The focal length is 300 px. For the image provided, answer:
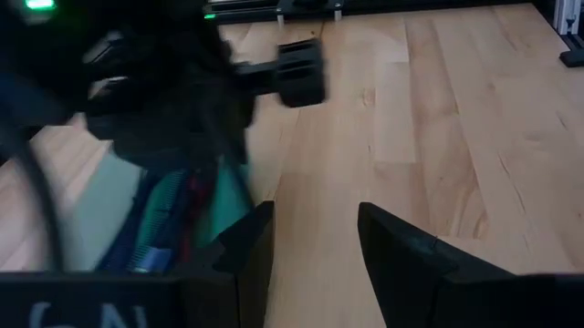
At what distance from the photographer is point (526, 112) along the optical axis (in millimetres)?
320

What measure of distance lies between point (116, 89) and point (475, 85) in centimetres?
38.4

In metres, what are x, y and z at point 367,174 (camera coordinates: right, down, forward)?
(0.073, 0.007, 0.295)

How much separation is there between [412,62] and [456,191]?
0.224 meters

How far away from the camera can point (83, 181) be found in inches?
13.71

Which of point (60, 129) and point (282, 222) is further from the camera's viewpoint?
point (60, 129)

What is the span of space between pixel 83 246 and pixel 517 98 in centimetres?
49.4

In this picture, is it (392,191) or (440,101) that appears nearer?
(392,191)

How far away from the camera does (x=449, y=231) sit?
9.57 inches

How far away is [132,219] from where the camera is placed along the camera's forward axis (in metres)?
0.300

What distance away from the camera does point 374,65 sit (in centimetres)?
42.2

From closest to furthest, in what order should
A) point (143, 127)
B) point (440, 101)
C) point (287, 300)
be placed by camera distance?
point (143, 127), point (287, 300), point (440, 101)

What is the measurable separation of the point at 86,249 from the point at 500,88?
490mm

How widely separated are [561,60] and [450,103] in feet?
0.547

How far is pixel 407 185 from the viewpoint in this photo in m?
0.280

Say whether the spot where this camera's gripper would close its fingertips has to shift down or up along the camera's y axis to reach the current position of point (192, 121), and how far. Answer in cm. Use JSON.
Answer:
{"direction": "up", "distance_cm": 4.4}

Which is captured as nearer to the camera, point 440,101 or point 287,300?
point 287,300

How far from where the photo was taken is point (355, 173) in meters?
0.298

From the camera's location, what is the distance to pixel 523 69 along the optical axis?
0.369 m

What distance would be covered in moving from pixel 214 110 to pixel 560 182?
0.979 feet

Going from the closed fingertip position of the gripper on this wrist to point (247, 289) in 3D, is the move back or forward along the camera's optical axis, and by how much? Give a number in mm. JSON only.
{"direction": "back", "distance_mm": 44}

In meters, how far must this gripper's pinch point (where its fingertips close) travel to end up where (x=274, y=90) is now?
0.124

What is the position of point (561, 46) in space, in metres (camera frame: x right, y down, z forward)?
(0.356, -0.162, 0.390)

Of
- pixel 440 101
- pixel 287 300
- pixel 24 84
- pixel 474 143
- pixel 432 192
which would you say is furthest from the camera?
pixel 440 101

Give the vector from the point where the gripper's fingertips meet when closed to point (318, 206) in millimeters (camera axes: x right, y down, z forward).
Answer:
(13, 17, 169)

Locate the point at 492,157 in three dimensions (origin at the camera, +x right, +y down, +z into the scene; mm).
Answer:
(194, -10, 286)

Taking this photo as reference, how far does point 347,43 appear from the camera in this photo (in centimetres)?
47.2
